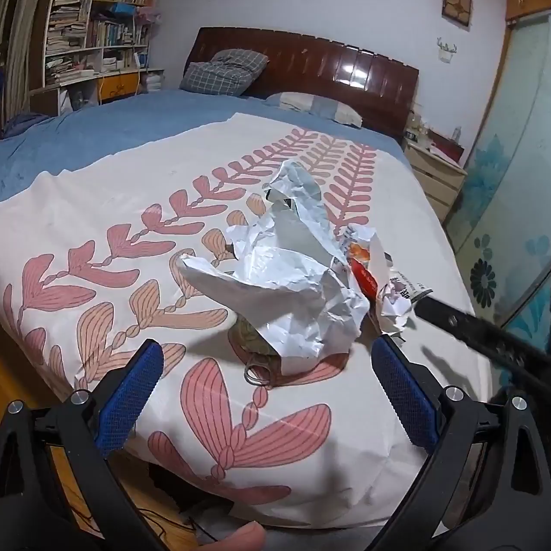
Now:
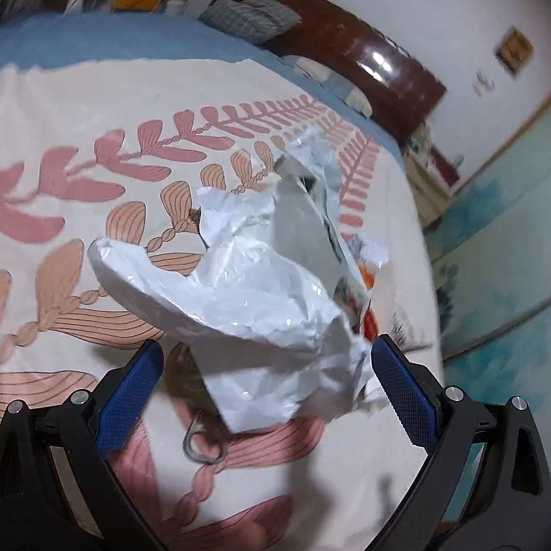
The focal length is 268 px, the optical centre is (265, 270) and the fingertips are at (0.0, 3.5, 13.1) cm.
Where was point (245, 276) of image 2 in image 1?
[266, 267]
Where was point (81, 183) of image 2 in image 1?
[142, 246]
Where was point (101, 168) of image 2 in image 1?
[153, 233]
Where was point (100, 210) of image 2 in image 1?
[162, 259]
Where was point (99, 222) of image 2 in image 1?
[164, 266]
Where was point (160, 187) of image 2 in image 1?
[200, 236]
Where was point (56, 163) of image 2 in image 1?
[119, 236]
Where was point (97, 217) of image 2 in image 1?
[162, 263]
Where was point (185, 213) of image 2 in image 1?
[222, 248]
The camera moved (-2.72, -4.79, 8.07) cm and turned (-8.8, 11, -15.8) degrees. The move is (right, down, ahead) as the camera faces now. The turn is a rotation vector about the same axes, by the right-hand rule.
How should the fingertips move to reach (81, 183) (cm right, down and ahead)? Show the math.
In image 1: (142, 246)
Lens distortion: too large to triangulate
Depth: about 18.5 cm
Right of the camera: about -16.2 cm
Down from the camera: about -7.7 cm
Offset = (right, down, depth) - fingertips = (-16.2, -7.7, 18.5) - (0.0, 3.5, 13.1) = (-16.2, -11.2, 5.4) cm
Between the fingers? no
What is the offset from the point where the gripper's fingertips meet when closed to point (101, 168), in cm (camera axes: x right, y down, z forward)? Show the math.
In image 1: (153, 233)
Lens distortion: too large to triangulate
Depth: about 20.9 cm
Right of the camera: about -15.8 cm
Down from the camera: about -9.9 cm
Offset = (right, down, depth) - fingertips = (-15.8, -9.9, 20.9) - (0.0, 3.5, 13.1) = (-15.8, -13.4, 7.8) cm
Between the fingers? no
